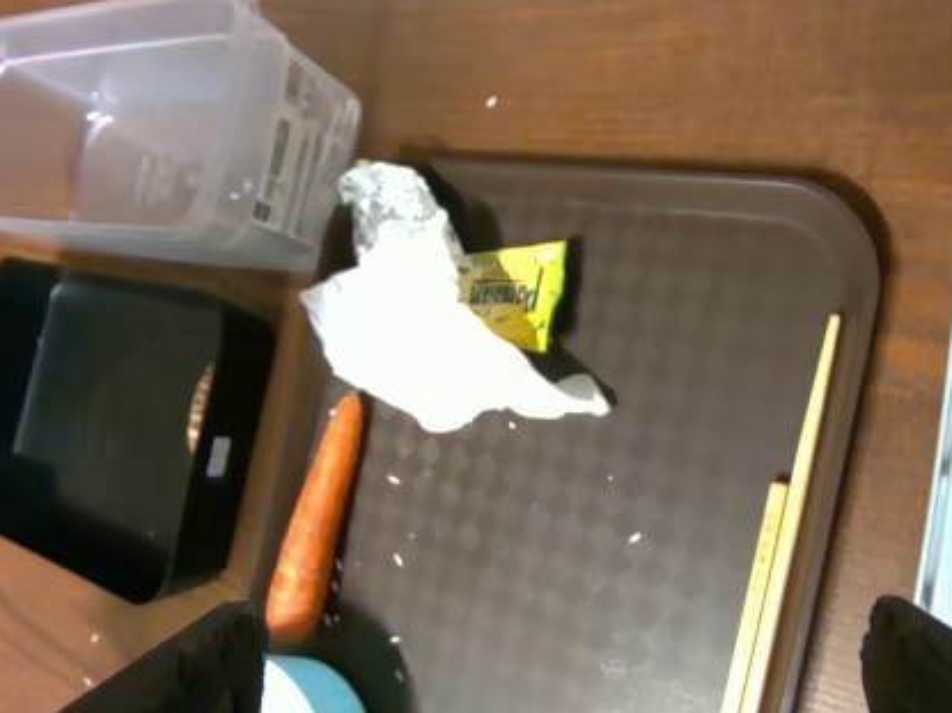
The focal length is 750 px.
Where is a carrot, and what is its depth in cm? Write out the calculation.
Location: (310, 544)
Opposite edges: (286, 637), (347, 395)
Apparent size = sqrt((347 - 286)**2 + (637 - 395)**2) = 250 px
Real size ~ 13.1 cm
Depth = focal length * real size / apparent size = 750 * 13.1 / 250 = 39.3 cm
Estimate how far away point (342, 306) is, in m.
0.397
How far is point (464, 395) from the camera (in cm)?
36.6
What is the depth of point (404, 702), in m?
0.377
